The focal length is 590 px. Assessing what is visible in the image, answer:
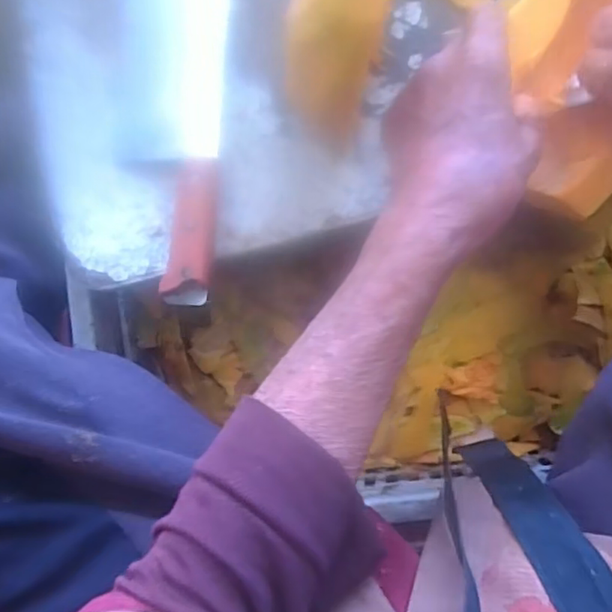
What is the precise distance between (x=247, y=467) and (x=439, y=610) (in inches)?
4.50

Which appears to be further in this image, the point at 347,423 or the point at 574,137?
the point at 574,137

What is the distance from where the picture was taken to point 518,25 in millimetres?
320

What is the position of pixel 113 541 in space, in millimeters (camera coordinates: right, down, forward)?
(-103, 126, 323)

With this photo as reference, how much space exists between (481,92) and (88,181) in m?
0.264

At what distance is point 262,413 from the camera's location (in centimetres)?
28.0

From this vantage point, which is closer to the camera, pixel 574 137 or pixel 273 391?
pixel 273 391

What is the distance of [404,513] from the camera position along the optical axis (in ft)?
1.296

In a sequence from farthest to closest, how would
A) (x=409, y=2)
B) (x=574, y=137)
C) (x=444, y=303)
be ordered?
1. (x=444, y=303)
2. (x=409, y=2)
3. (x=574, y=137)

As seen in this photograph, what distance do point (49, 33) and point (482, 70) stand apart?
274mm

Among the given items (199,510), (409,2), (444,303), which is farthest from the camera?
(444,303)

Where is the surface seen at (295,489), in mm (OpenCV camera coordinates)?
(-4, 81, 265)

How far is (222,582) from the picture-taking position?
0.820 feet

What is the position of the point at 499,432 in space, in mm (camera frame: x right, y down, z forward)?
(157, 102, 483)

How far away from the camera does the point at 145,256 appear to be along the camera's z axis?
0.408m

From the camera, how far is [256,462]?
26.9 cm

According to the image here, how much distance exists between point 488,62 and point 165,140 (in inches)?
8.39

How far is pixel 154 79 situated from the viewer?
0.381 metres

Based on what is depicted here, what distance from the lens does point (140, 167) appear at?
0.396m

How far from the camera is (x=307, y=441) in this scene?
0.269 meters

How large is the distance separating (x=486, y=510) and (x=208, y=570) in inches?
6.06

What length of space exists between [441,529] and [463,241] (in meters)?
0.152

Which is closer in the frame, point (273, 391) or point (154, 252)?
point (273, 391)
